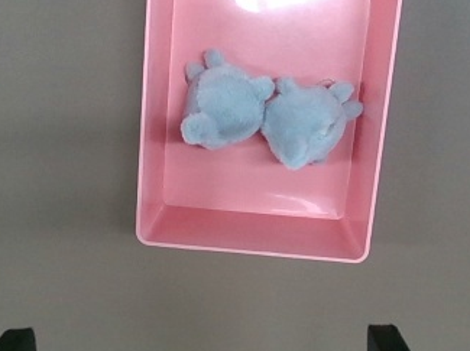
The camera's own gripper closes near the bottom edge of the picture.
horizontal and vertical TCP correction for the blue-grey plush toy seen at (224, 111)	0.000 m to the right and 0.032 m up.
camera depth of the blue-grey plush toy seen at (224, 111)	0.583 m.
